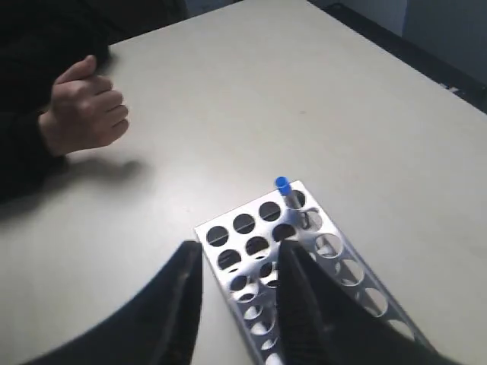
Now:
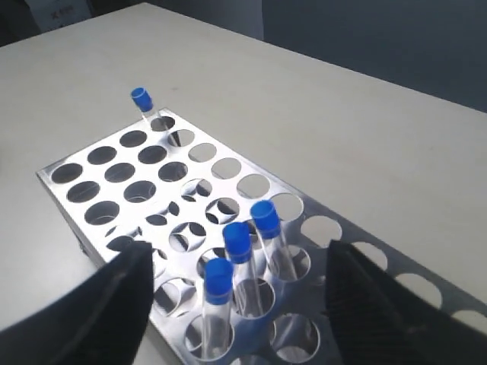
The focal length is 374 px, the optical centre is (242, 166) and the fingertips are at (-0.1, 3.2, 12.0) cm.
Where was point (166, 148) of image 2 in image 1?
[296, 229]
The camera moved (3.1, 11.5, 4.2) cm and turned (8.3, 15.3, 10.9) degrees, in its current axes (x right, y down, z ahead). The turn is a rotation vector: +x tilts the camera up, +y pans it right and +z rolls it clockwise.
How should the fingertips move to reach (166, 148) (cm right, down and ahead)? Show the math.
Same point in image 1: (296, 229)
Lens distortion: small
Corrected for the turn = (296, 229) rotated by (-8.3, -15.3, -10.9) degrees = (213, 284)
Parallax in y = 284 − 148 = 136 px
Pixels from centre = 284 − 166 = 118 px
Depth = (focal length × move down − pixels from centre × move ahead) / parallax = (374 × 11.5 − 118 × 4.2) / 136 = (4301 − 495.6) / 136 = 3805.4 / 136 = 28.0 cm
Right of the camera = (x − centre x) × depth / focal length = (166 − 242) × 28.0 / 374 = -5.7 cm
Down from the camera = (y − centre y) × depth / focal length = (148 − 166) × 28.0 / 374 = -1.3 cm
From the fingertips = (right, down, depth) − fingertips = (-5.7, -1.3, 28.0) − (-0.1, 3.2, 12.0) = (-5.6, -4.5, 16.0) cm
Between the fingers? no
